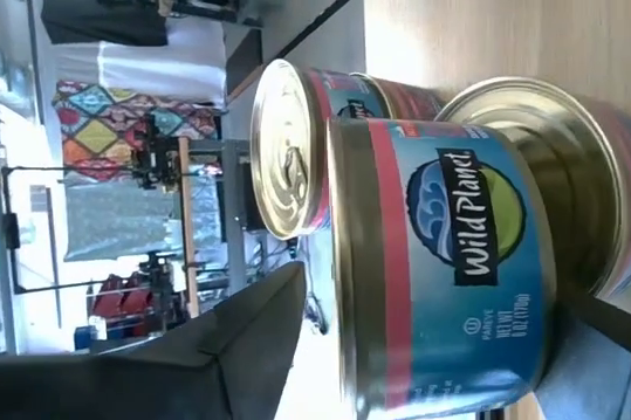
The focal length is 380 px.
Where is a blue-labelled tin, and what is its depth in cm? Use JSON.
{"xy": [445, 268], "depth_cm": 7.9}
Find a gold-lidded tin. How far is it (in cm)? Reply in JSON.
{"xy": [596, 159], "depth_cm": 10.5}
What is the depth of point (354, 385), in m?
0.079
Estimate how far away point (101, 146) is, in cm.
398.3
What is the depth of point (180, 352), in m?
0.057
